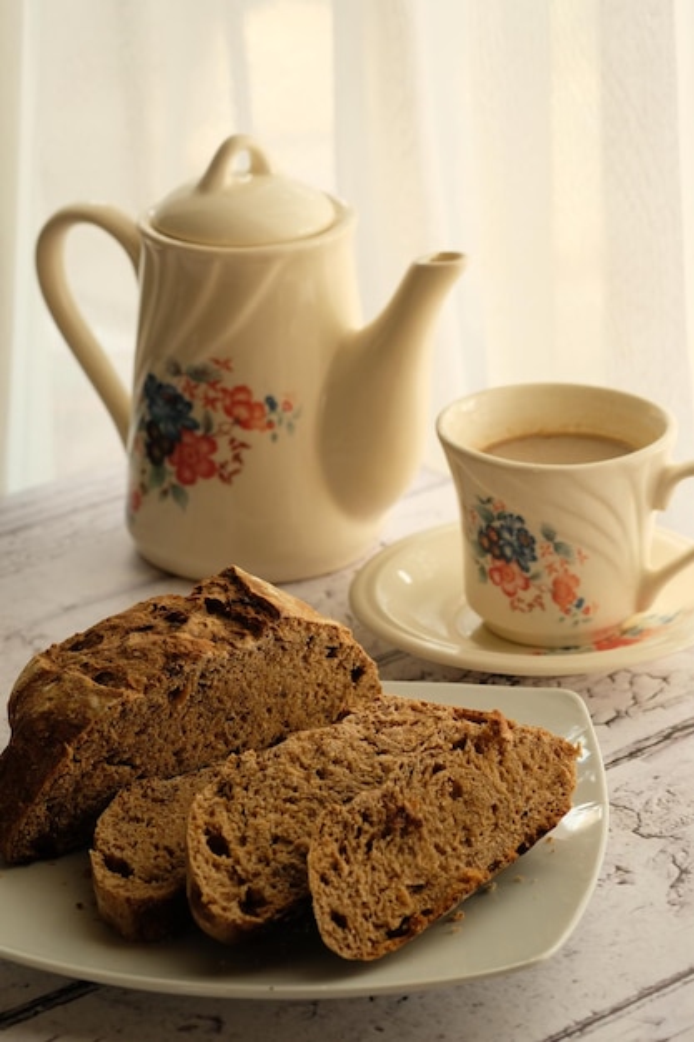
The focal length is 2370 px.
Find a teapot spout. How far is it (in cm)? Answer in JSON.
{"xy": [386, 391], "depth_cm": 94.4}
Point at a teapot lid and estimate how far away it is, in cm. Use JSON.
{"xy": [243, 203], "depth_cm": 92.0}
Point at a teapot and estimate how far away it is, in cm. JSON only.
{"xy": [257, 372], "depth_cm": 92.7}
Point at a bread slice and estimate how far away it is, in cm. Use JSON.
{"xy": [320, 783], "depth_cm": 77.2}
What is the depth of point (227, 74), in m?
1.221
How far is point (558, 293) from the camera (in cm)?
107.5
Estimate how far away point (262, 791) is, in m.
0.763
